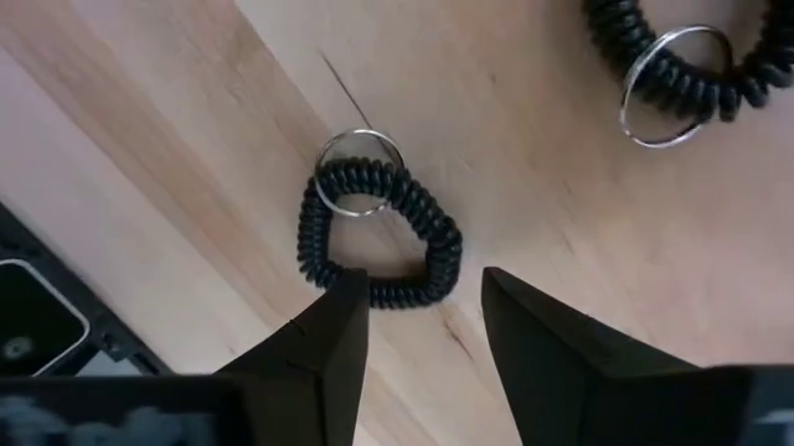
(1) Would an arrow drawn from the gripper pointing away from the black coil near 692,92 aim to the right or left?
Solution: left
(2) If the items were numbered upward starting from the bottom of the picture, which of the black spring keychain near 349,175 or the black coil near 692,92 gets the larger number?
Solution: the black coil
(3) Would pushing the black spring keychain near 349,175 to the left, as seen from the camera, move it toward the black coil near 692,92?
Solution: no
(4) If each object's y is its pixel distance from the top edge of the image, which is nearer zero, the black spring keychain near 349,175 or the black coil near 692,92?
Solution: the black coil
